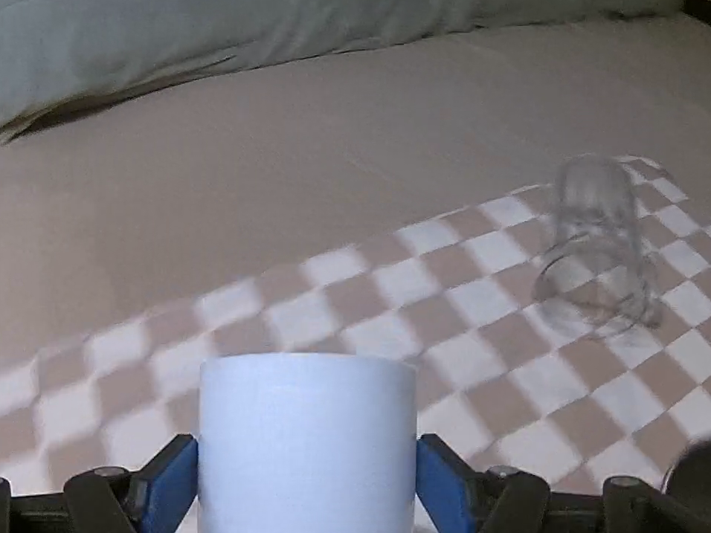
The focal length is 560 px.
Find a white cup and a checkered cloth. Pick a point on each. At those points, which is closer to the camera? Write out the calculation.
White cup: at (306, 454), depth ≈ 12.3 cm
Checkered cloth: at (439, 296), depth ≈ 37.8 cm
Depths: 12.3 < 37.8
Closer to the camera: white cup
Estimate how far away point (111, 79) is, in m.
0.746
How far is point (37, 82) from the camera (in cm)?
69.0
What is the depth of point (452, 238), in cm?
41.8
